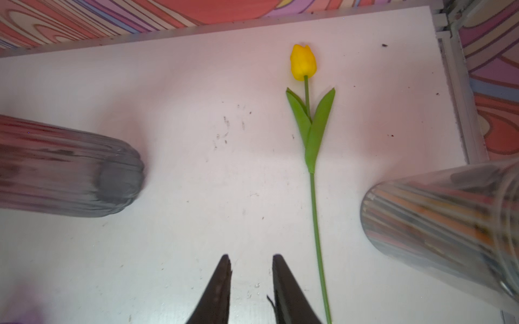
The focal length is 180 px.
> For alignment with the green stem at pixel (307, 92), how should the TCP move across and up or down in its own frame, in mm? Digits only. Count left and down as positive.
-78, -54
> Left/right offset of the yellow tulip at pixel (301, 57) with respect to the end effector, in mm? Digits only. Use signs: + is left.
-69
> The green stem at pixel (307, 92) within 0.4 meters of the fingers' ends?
Yes.
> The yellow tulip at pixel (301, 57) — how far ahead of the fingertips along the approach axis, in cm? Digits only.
22.8
